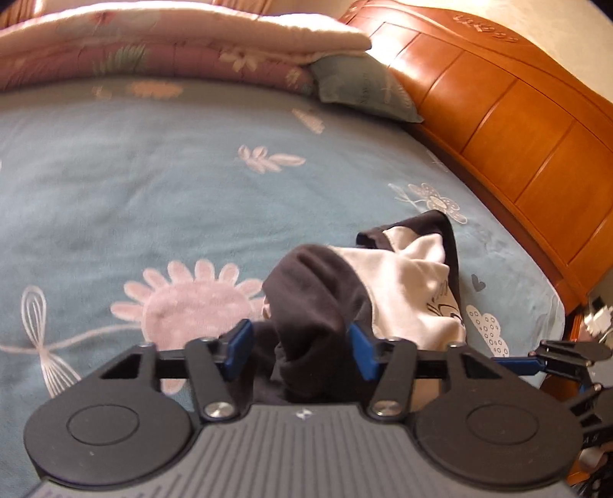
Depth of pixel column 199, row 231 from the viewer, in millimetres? 290 millimetres
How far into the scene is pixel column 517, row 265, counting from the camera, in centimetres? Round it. 55 centimetres
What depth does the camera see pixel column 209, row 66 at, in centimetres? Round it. 65 centimetres
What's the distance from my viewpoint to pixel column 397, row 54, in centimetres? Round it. 98 centimetres
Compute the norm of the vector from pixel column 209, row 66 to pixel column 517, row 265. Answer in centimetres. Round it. 97 centimetres
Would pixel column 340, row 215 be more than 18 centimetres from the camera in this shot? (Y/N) Y
